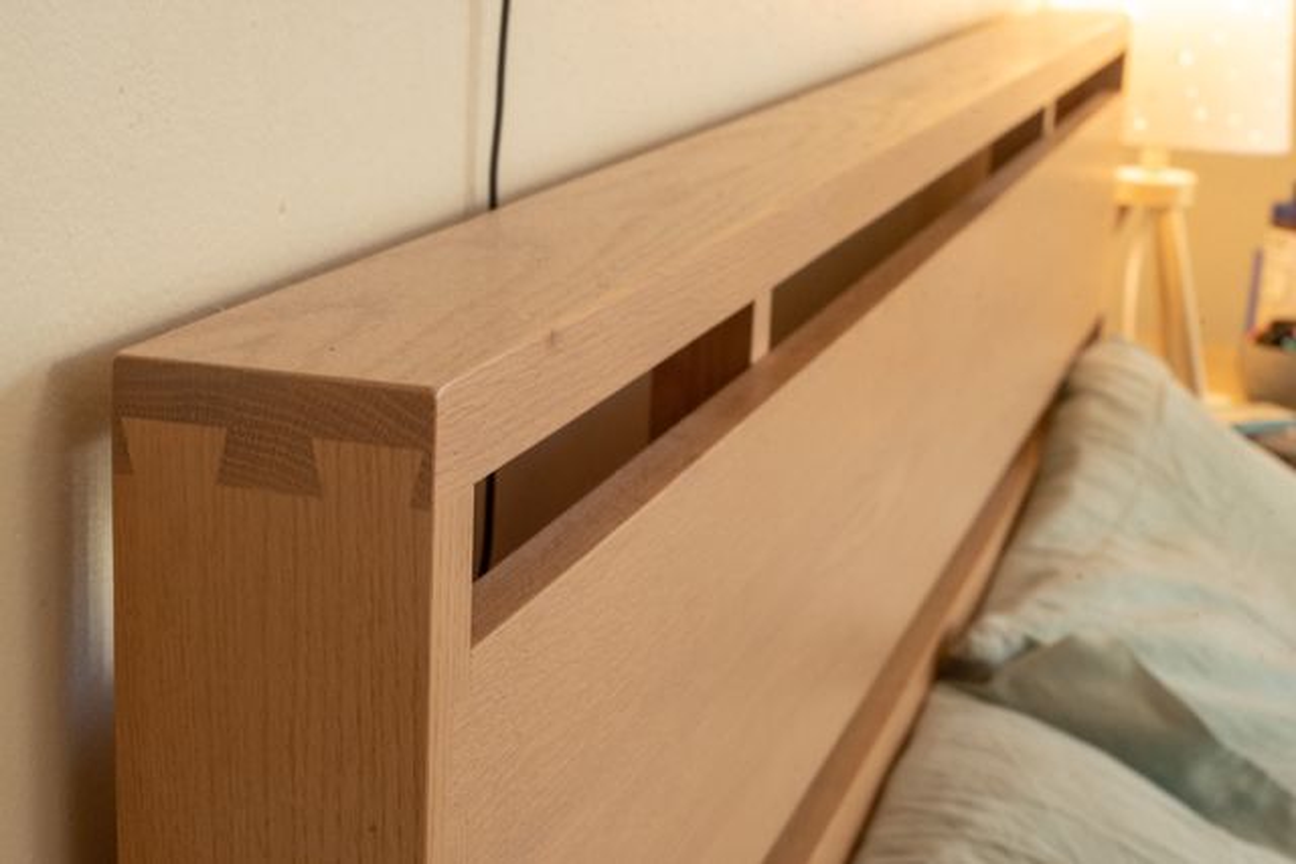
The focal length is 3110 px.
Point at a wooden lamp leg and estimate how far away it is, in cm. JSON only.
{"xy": [1173, 262], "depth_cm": 332.3}
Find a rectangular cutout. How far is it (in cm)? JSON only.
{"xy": [604, 440], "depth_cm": 155.4}
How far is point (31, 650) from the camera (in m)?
1.128
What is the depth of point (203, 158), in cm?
117.3
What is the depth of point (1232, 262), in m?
4.214
